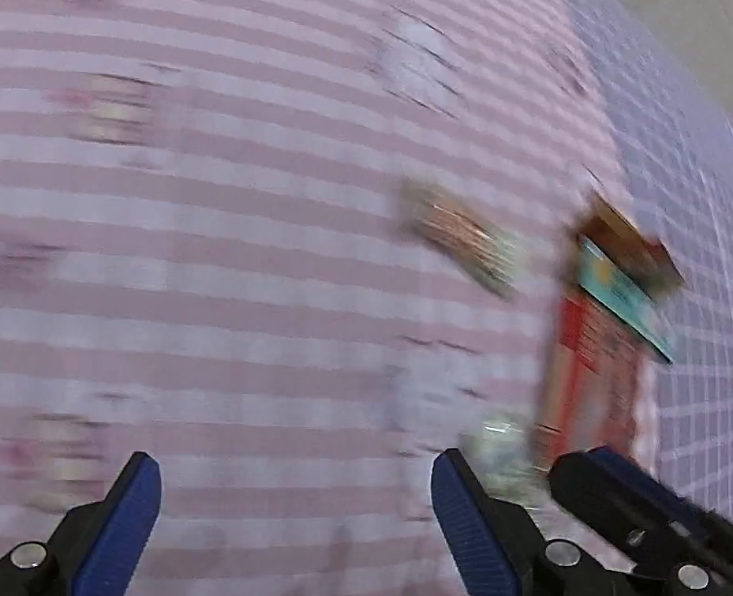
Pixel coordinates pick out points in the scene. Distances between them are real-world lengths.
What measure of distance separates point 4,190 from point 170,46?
103 mm

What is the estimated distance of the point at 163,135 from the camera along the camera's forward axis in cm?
18.5

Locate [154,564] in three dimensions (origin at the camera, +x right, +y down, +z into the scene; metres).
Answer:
(-0.075, 0.097, 0.145)

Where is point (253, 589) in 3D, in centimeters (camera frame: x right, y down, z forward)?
(-4.1, 11.2, 16.0)

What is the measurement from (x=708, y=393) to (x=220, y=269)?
0.445 metres

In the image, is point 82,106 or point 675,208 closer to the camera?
point 82,106

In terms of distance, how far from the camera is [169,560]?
0.487 ft

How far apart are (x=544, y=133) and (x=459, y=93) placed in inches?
2.98

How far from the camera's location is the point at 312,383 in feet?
0.629

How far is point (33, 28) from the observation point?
0.536 ft

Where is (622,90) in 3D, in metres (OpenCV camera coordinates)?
(0.268, -0.213, 0.417)

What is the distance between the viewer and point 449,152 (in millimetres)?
260

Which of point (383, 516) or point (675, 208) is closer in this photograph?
point (383, 516)

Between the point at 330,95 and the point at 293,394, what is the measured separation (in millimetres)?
147

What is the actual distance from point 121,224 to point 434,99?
0.187 meters

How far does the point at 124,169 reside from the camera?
0.173 m

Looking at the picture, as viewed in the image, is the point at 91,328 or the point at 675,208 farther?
the point at 675,208

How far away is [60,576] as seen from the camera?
6.3 centimetres

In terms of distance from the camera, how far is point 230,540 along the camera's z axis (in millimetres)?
161

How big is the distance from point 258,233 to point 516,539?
0.152 m

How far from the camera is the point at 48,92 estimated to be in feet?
0.534

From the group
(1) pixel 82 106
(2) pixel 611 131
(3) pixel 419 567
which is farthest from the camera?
(2) pixel 611 131

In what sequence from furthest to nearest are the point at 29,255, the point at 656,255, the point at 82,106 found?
the point at 656,255 → the point at 82,106 → the point at 29,255
